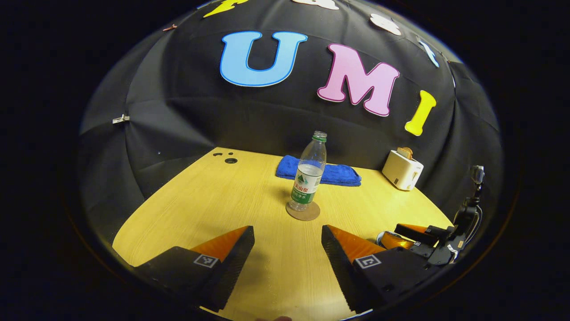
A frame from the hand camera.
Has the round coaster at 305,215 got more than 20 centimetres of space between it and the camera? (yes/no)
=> yes
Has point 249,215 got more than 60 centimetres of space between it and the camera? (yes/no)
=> no
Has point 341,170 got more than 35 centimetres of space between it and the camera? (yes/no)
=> yes
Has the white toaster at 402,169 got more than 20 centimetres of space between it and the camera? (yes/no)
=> yes
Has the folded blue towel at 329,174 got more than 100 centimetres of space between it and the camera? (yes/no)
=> no
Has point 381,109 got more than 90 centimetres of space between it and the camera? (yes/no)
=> no
